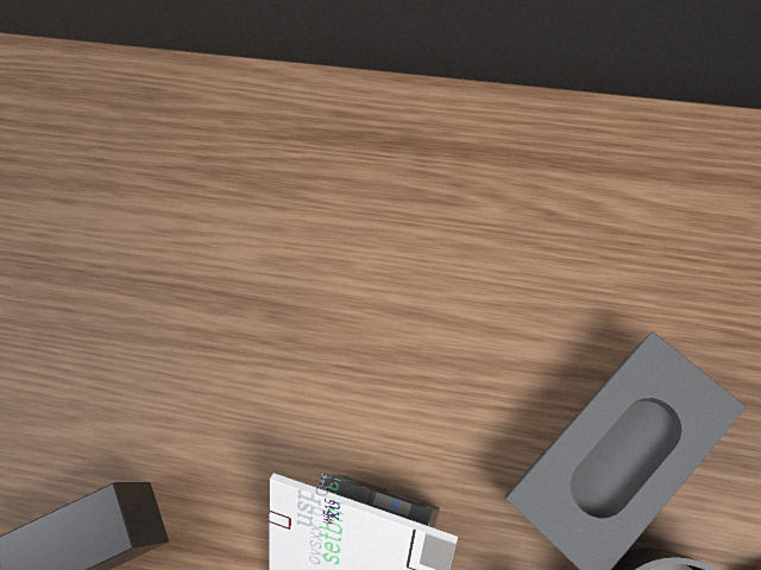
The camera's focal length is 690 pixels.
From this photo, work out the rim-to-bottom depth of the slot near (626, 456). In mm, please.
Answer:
15 millimeters
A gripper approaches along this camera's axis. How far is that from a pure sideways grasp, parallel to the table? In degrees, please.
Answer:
71 degrees
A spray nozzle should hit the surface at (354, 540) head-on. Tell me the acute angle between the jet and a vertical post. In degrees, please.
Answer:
48 degrees
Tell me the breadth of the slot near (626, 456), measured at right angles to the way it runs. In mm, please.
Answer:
32 millimeters
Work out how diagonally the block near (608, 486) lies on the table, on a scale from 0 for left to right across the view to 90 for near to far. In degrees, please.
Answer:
46 degrees
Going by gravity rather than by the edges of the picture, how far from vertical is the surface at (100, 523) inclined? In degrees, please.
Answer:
90 degrees
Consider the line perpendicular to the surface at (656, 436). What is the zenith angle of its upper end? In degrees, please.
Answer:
0 degrees
